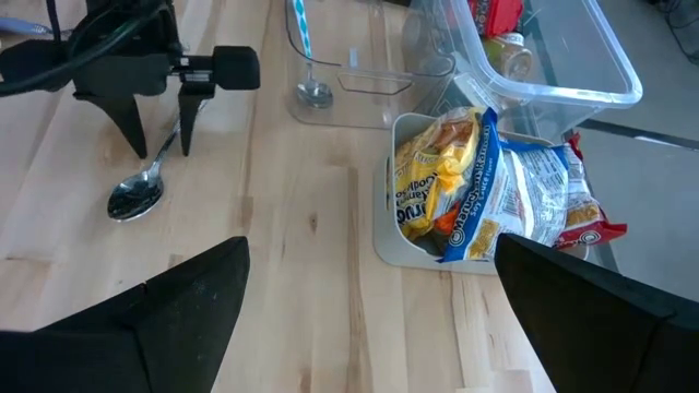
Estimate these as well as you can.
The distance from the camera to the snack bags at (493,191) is 11.5 inches.
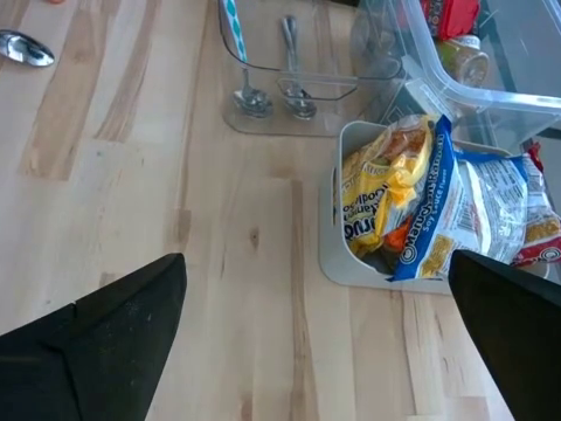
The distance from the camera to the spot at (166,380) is 11.7 inches.
